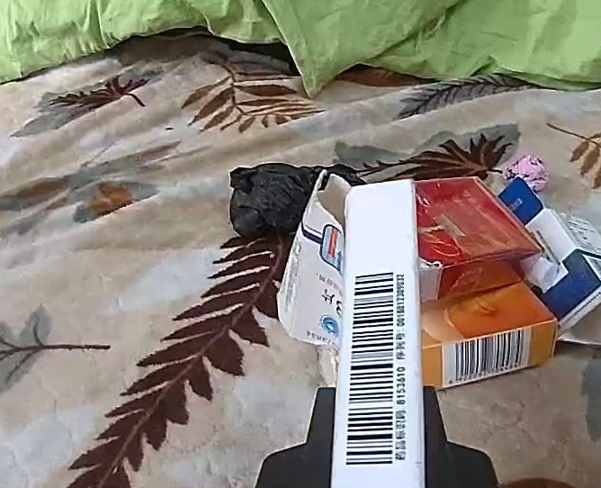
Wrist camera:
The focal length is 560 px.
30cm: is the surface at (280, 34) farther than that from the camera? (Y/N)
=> Y
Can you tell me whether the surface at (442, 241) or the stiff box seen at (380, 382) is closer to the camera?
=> the stiff box seen at (380, 382)
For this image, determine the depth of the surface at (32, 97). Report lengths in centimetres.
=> 54.2cm
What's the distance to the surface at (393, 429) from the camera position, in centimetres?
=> 8.0cm
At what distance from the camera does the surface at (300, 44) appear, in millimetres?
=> 488mm
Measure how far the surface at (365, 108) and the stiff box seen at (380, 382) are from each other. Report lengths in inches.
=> 16.2in
